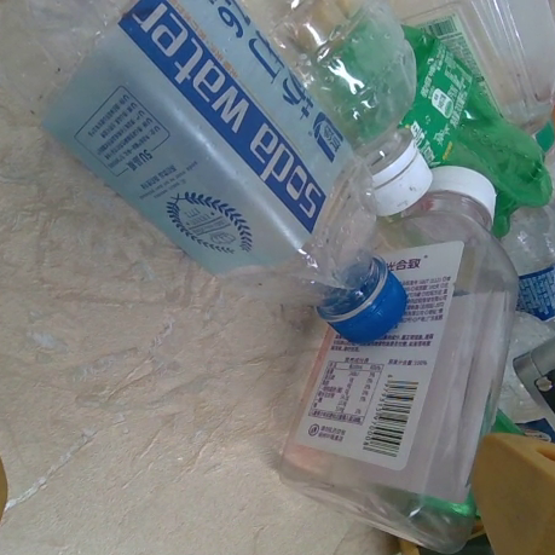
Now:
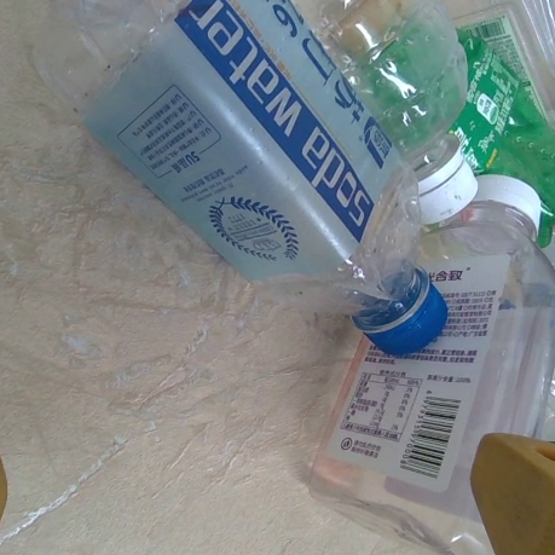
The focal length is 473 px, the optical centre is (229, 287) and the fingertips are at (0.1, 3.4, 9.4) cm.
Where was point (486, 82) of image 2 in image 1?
[440, 78]
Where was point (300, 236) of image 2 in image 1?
[252, 228]
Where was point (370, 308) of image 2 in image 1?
[329, 298]
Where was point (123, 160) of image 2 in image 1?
[83, 159]
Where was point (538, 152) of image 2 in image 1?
[493, 145]
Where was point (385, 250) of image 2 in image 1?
[340, 241]
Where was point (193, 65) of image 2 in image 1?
[139, 67]
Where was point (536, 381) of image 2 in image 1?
[490, 363]
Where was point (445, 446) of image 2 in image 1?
[404, 426]
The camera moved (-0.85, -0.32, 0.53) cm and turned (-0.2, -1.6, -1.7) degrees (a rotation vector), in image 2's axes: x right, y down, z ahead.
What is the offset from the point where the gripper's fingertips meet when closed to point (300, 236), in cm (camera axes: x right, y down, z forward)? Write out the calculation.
Same point in image 1: (252, 228)
Lens distortion: small
Without the rotation = (252, 228) rotated by (0.2, 1.6, 1.7) degrees = (267, 227)
Parallax in x = 267 - 300 = -33 px
Pixels from centre = 267 - 229 = 38 px
Depth = (focal length · move right - pixels from centre · move ahead) / parallax = (473 · (-0.85) - 38 · 0.53) / (-33) = (-402.05 - 20.14) / (-33) = -422.19 / (-33) = 12.8 cm
Right of the camera = (x - centre x) · depth / focal length = (300 - 229) · 12.8 / 473 = 1.9 cm
Down from the camera = (y - centre y) · depth / focal length = (236 - 287) · 12.8 / 473 = -1.4 cm
Offset = (right, down, depth) - fingertips = (1.9, -1.4, 12.8) - (0.1, 3.4, 9.4) = (1.8, -4.8, 3.4) cm
Between the fingers? no
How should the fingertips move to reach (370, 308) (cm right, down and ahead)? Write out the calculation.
Same point in image 1: (329, 298)
Lens distortion: small
Without the rotation = (329, 298) rotated by (0.2, 1.6, 1.7) degrees = (343, 300)
Parallax in x = 343 - 370 = -27 px
Pixels from centre = 343 - 229 = 114 px
Depth = (focal length · move right - pixels from centre · move ahead) / parallax = (473 · (-0.85) - 114 · 0.53) / (-27) = (-402.05 - 60.42) / (-27) = -462.47 / (-27) = 17.1 cm
Right of the camera = (x - centre x) · depth / focal length = (370 - 229) · 17.1 / 473 = 5.1 cm
Down from the camera = (y - centre y) · depth / focal length = (308 - 287) · 17.1 / 473 = 0.8 cm
Offset = (right, down, depth) - fingertips = (5.1, 0.8, 17.1) - (0.1, 3.4, 9.4) = (5.0, -2.6, 7.7) cm
Between the fingers? no
